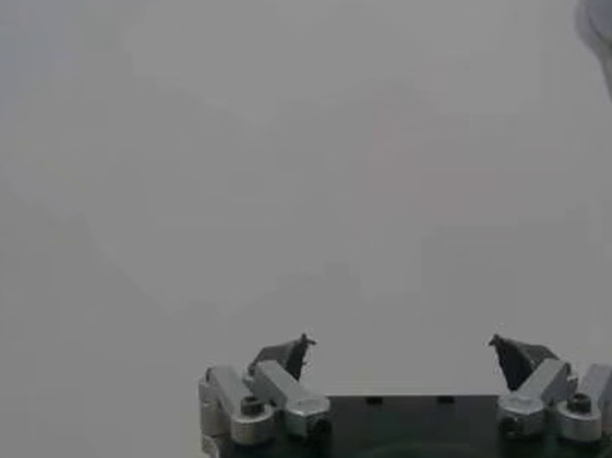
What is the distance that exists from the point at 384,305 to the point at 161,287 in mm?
279

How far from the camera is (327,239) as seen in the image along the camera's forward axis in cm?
62.7

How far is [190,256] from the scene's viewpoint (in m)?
0.644

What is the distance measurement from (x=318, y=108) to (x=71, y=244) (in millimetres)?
350

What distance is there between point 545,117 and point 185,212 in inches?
18.18

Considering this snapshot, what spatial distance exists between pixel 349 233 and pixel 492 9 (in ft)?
1.092

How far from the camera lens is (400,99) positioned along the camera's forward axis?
0.616 m

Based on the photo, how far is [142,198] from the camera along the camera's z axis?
2.132ft

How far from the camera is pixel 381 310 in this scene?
2.012 feet

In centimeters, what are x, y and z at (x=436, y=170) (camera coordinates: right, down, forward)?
(16.4, -7.3, 60.4)

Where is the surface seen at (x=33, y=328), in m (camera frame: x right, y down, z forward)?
(-0.333, 0.123, 0.661)

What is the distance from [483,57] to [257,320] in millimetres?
433

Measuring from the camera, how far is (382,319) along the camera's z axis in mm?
612

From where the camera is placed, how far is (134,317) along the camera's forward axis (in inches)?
25.53

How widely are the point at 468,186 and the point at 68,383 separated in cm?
55.3

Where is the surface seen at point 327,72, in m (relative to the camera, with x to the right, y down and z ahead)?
(0.029, -0.198, 0.631)

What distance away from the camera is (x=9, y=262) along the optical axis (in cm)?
66.3

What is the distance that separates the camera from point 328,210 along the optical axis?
0.629 m
